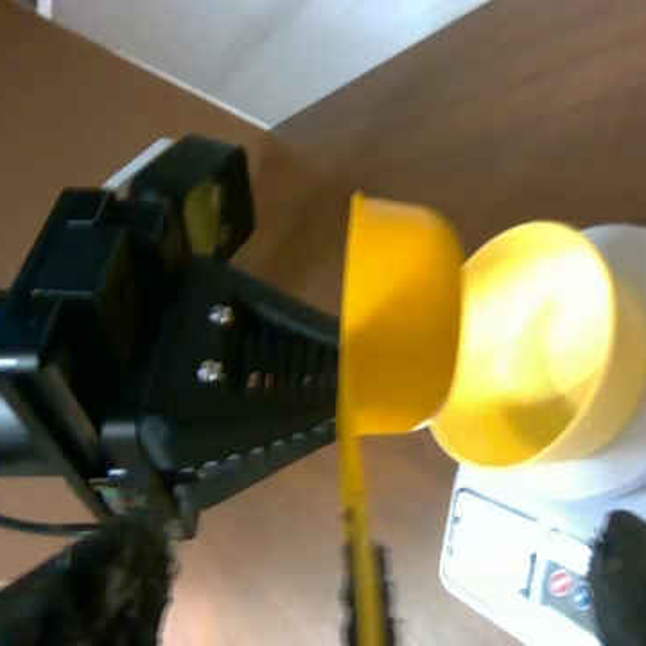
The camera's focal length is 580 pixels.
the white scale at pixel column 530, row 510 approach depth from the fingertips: 16.7 centimeters
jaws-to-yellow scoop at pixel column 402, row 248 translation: right 0.3 centimeters, then up 2.7 centimeters, then forward 6.8 centimeters
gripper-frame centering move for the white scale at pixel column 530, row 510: right 7.4 centimeters, then down 14.7 centimeters
